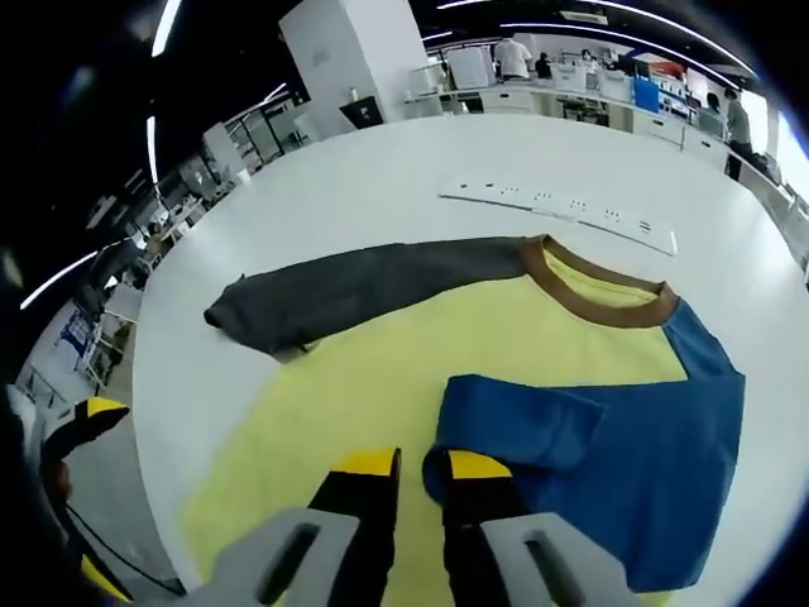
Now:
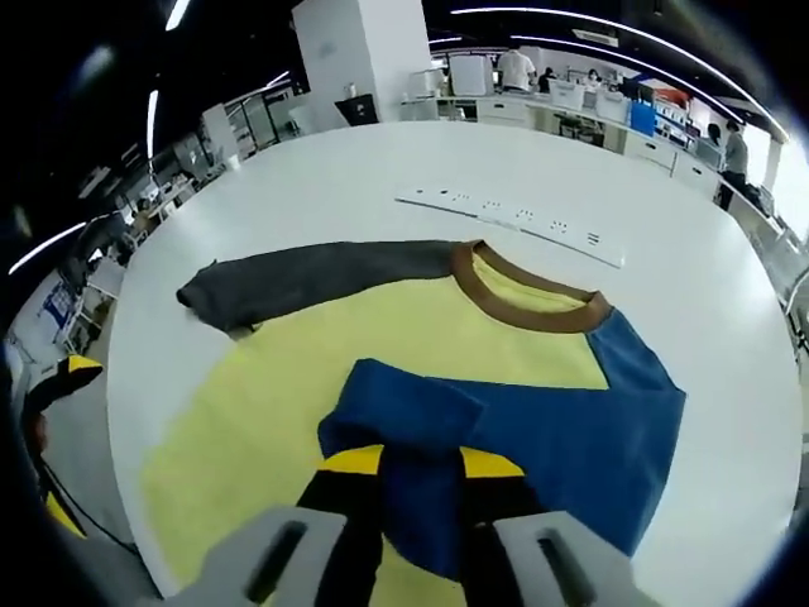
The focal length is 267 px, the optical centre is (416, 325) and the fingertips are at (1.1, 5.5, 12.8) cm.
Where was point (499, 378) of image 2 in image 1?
[595, 380]
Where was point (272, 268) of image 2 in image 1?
[309, 278]
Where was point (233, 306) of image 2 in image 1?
[272, 323]
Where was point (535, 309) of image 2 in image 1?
[612, 304]
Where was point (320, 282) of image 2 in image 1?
[376, 290]
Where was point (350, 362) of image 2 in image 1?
[440, 378]
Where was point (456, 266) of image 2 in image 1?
[529, 264]
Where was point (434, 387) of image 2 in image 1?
[551, 396]
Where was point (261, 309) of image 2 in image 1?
[310, 324]
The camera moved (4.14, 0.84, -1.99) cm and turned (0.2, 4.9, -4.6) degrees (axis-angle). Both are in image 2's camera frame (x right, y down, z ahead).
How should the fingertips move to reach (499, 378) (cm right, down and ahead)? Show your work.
Same point in image 1: (595, 380)
Lens distortion: too large to triangulate
Depth by eye ≈ 16.0 cm
Right of the camera ≈ 5.3 cm
Down from the camera ≈ 3.4 cm
Offset = (right, down, depth) - fingertips = (5.3, 3.4, 16.0) - (1.1, 5.5, 12.8) = (4.2, -2.1, 3.2) cm
Would the fingertips close on that exact spot? no
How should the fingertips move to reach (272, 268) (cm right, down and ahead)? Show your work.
Same point in image 1: (309, 278)
Lens distortion: too large to triangulate
Depth by eye ≈ 27.7 cm
Right of the camera ≈ -17.0 cm
Down from the camera ≈ -6.7 cm
Offset = (right, down, depth) - fingertips = (-17.0, -6.7, 27.7) - (1.1, 5.5, 12.8) = (-18.1, -12.2, 14.9) cm
Would the fingertips close on that exact spot? no
